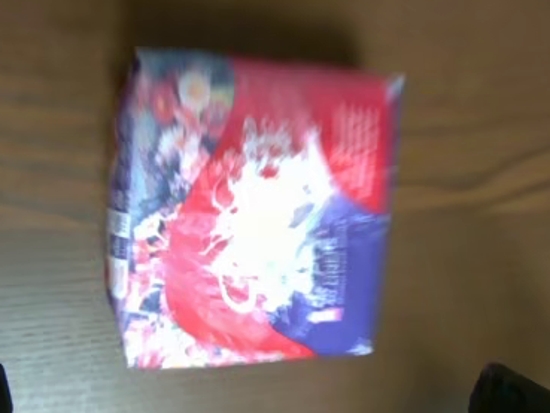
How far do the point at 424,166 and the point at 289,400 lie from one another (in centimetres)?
16.0

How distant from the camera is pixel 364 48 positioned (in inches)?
10.84

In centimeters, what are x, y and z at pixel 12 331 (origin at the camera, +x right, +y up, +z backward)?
(-12.4, -5.9, -21.7)

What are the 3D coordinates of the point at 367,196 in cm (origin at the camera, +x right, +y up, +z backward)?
(4.0, 0.4, -21.8)

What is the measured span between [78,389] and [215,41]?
0.613 feet

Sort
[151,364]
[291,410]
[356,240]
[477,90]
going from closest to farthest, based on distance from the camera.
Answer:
1. [151,364]
2. [356,240]
3. [291,410]
4. [477,90]

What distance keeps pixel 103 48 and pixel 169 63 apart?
0.060m

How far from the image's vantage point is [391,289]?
298 mm

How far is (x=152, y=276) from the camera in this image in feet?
0.606

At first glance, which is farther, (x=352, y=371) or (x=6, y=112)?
(x=352, y=371)

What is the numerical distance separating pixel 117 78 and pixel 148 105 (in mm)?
60

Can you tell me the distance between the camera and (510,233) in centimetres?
33.1

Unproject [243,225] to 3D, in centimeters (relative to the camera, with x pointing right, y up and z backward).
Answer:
(-1.3, -0.8, -19.4)

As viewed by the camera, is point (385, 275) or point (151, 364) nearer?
point (151, 364)

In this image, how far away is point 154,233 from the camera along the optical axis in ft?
0.601

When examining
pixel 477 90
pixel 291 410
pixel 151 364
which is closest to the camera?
pixel 151 364

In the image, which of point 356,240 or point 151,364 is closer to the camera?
point 151,364

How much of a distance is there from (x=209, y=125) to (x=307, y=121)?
0.136 feet

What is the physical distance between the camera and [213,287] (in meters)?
0.193

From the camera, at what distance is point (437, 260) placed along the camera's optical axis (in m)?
0.310

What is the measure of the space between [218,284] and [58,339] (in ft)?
0.309

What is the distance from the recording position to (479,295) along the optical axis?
0.326 metres

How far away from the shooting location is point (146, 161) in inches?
7.07
